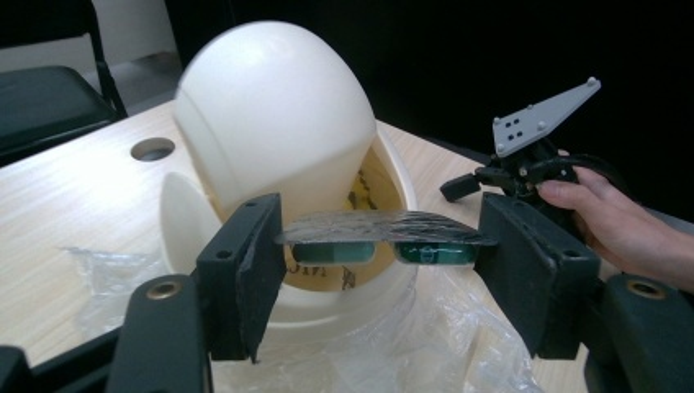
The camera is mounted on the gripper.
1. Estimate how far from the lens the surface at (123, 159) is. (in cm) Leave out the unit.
41.7
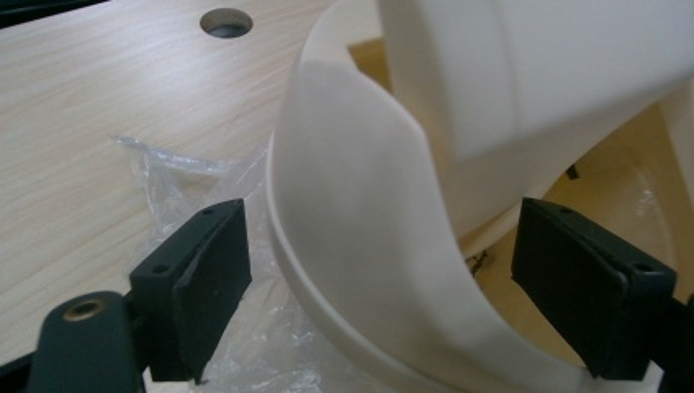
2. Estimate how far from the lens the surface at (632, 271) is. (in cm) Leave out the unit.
6.4
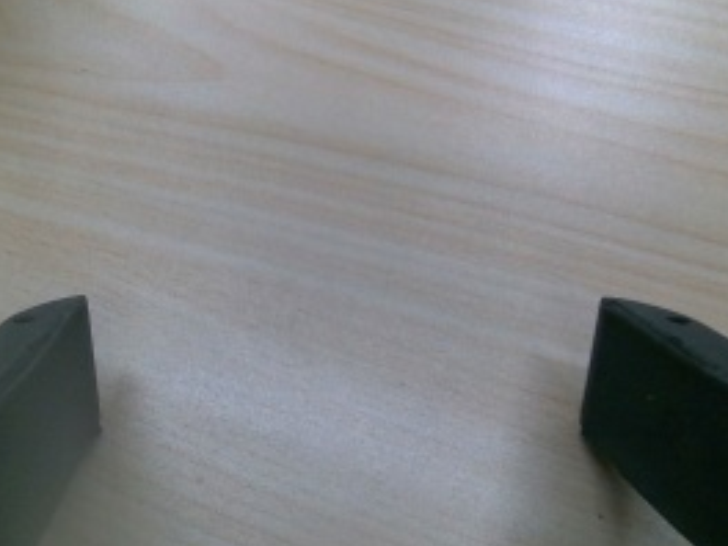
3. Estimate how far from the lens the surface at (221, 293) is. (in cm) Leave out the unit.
12.6
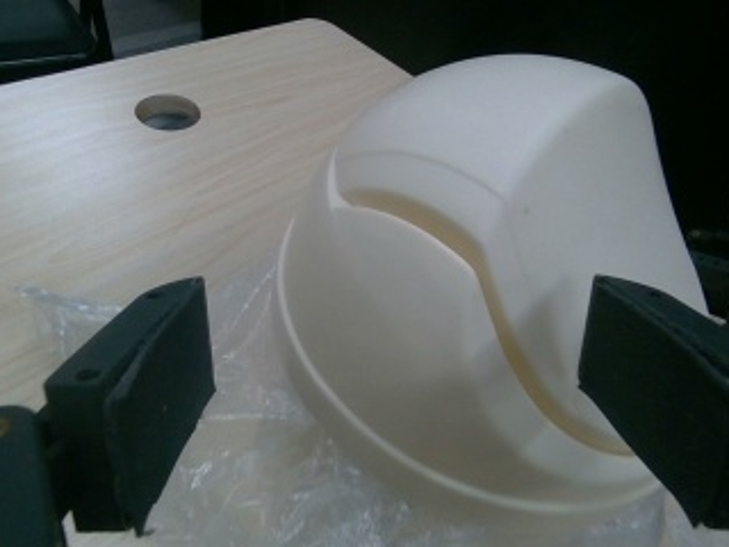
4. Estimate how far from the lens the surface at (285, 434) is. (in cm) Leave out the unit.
24.8
